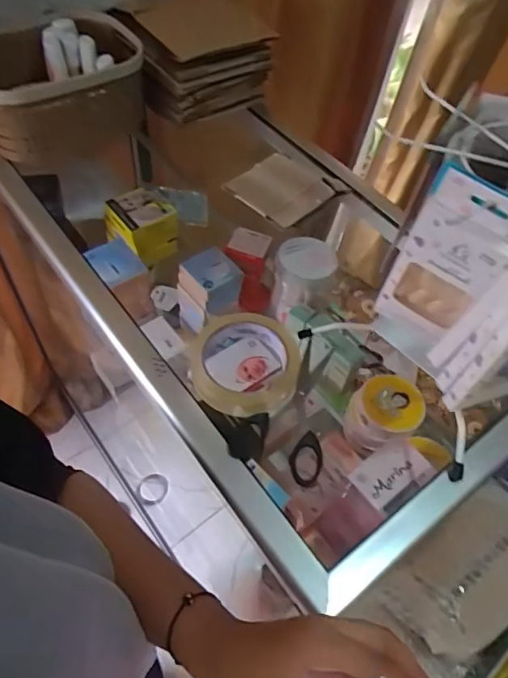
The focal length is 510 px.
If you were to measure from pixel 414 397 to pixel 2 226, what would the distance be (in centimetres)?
87.1

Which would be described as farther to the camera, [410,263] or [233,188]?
[233,188]

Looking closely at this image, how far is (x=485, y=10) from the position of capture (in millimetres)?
1134

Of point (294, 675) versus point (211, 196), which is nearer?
point (294, 675)

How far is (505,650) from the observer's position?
0.509 metres

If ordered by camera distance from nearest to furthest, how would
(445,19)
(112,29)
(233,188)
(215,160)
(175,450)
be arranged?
(233,188), (112,29), (215,160), (445,19), (175,450)

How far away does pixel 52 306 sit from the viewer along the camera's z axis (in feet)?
4.066

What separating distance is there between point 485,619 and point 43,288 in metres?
1.068

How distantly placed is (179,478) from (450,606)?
108.5 cm

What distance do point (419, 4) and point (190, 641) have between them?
5.571 ft

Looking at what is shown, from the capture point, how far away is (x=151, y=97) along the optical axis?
682 mm

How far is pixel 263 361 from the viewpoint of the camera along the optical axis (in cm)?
72.9

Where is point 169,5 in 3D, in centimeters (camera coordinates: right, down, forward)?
(-11.9, -47.1, 71.4)

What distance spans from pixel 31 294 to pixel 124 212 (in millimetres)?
550

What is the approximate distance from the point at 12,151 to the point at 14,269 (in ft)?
1.931

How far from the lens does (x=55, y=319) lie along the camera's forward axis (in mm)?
1279

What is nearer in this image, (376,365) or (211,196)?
(376,365)

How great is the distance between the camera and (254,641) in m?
0.338

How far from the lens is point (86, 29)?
0.658 m

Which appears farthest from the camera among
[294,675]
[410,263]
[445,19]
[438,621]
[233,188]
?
[445,19]

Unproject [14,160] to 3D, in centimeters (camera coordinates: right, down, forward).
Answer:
(-29.6, -22.0, 62.6)

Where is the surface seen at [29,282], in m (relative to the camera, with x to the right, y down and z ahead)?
(-0.518, -0.130, 1.168)

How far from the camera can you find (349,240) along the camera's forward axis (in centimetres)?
174.1
